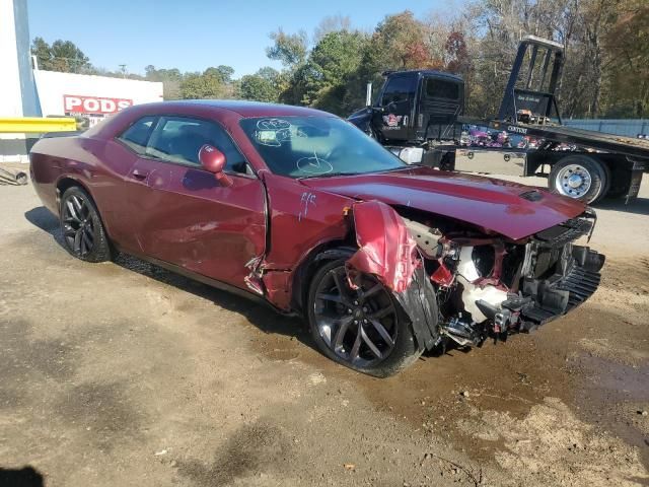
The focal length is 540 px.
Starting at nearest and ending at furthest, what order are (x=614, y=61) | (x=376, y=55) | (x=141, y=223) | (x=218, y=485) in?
(x=218, y=485) → (x=141, y=223) → (x=614, y=61) → (x=376, y=55)

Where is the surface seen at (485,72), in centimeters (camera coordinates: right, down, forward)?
(1126, -1197, 3753)

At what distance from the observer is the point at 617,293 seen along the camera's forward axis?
191 inches

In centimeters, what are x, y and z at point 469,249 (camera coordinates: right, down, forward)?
(81, 3, 301)

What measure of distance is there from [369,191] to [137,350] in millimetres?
1832

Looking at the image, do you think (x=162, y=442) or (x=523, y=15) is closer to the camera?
(x=162, y=442)

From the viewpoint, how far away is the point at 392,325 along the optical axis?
10.0 ft

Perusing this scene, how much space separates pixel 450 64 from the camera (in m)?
41.6

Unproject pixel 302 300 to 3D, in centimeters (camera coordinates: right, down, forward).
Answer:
(-14, 36, 338)

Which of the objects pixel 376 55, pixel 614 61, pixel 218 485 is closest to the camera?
pixel 218 485

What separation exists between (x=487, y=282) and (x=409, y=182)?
0.90 m

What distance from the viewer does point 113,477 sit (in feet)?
7.63

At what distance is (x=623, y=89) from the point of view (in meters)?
31.5

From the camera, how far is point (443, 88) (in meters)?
12.5

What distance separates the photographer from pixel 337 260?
3.09m

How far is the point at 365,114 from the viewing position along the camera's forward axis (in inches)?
500

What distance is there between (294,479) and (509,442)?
1084mm

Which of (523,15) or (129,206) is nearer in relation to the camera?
(129,206)

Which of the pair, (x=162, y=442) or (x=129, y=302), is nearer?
(x=162, y=442)

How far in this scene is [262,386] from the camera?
3.10 metres

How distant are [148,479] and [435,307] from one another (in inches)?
64.7

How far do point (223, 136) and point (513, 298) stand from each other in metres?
2.23

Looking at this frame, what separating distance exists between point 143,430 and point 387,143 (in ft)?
36.2
